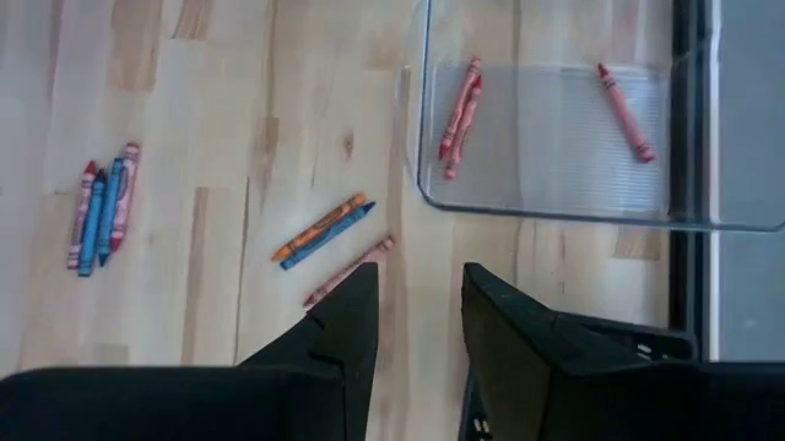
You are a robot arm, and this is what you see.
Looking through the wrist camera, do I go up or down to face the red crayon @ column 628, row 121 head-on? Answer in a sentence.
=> In the wrist camera frame, the gripper points at the red crayon @ column 628, row 121 by going up.
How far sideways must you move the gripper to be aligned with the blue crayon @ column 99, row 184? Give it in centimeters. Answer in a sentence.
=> To line the gripper up with the blue crayon @ column 99, row 184, it needs to move 25.2 cm to the left.
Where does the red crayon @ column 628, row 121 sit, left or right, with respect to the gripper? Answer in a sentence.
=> Relative to my fingers, the red crayon @ column 628, row 121 is on my right.
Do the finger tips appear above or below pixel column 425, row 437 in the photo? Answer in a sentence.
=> The finger tips appear above pixel column 425, row 437 in the photo.
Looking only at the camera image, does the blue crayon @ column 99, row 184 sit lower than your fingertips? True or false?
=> False.
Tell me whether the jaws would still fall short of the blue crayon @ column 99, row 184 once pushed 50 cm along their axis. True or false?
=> false
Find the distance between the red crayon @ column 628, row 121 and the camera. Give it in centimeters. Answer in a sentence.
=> The red crayon @ column 628, row 121 has a depth from the camera of 33.4 cm.
